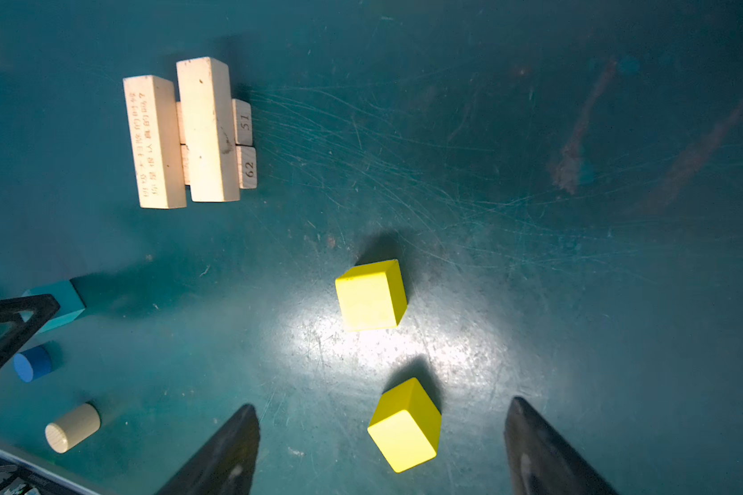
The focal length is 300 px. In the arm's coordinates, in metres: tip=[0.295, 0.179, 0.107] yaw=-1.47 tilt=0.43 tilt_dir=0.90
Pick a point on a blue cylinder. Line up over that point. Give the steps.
Blue cylinder: at (32, 365)
Going straight down, the gripper lands at: (419, 307)
Gap right in the image ≈ -0.388 m
Gap up in the image ≈ -0.096 m
Image right, in the arm's axes = (cos(yaw), sin(yaw)) = (cos(-1.47), sin(-1.47)) = (0.101, -0.995)
Image up, in the arm's axes = (-sin(yaw), cos(yaw)) = (0.995, 0.101)
Move = gap right * image right + gap up * image up = -0.388 * (0.101, -0.995) + (-0.096) * (0.995, 0.101) = (-0.135, 0.376) m
Goal = tip + move = (0.295, 0.179) + (-0.135, 0.376) = (0.160, 0.555) m
Length of the move = sqrt((-0.135)^2 + 0.376^2) = 0.400 m
Already lined up (within 0.02 m)? 0.400 >= 0.02, so no
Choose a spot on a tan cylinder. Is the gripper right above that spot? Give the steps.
Tan cylinder: at (72, 427)
Going straight down, the gripper lands at: (419, 307)
Gap right in the image ≈ -0.327 m
Gap up in the image ≈ -0.144 m
Image right, in the arm's axes = (cos(yaw), sin(yaw)) = (cos(-1.47), sin(-1.47)) = (0.101, -0.995)
Image up, in the arm's axes = (-sin(yaw), cos(yaw)) = (0.995, 0.101)
Move = gap right * image right + gap up * image up = -0.327 * (0.101, -0.995) + (-0.144) * (0.995, 0.101) = (-0.176, 0.311) m
Goal = tip + move = (0.295, 0.179) + (-0.176, 0.311) = (0.119, 0.490) m
Length of the move = sqrt((-0.176)^2 + 0.311^2) = 0.357 m
Lined up (within 0.02 m)? 0.357 >= 0.02, so no
